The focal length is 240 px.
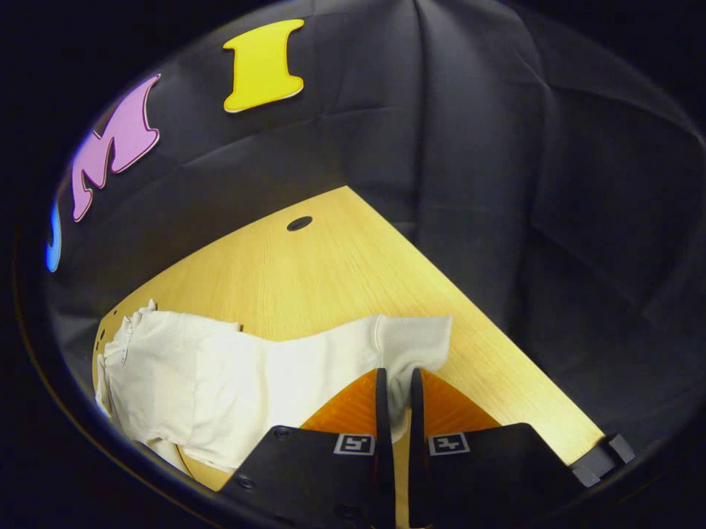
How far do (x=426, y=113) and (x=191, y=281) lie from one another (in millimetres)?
664

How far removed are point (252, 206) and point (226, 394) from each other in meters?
0.503

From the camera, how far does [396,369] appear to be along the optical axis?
0.477 ft

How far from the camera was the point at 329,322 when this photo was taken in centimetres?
22.1

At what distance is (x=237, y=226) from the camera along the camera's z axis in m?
0.568

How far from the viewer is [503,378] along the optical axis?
4.95 inches

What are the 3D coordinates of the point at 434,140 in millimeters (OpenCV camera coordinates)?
(172, -325, 449)

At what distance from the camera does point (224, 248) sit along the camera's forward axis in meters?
0.487

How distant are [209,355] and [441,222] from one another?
554 mm

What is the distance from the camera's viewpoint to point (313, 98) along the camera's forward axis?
0.396 meters

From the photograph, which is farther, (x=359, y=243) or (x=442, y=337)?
(x=359, y=243)

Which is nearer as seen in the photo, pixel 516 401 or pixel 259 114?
pixel 516 401

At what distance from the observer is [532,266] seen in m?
0.417

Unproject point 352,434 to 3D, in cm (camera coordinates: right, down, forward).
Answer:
(-0.4, 6.9, 6.5)

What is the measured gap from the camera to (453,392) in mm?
92

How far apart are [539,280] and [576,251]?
12.4cm

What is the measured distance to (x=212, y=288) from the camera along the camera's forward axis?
35.8 cm

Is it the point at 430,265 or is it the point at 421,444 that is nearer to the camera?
the point at 421,444

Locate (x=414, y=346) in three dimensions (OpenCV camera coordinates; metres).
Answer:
(0.044, 0.070, 0.162)

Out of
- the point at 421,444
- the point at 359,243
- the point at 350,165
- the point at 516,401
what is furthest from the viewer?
the point at 350,165

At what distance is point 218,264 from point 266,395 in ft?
1.192

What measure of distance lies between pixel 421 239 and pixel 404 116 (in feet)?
1.211

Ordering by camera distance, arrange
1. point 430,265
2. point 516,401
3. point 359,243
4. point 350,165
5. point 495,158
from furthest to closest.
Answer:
point 350,165
point 495,158
point 359,243
point 430,265
point 516,401
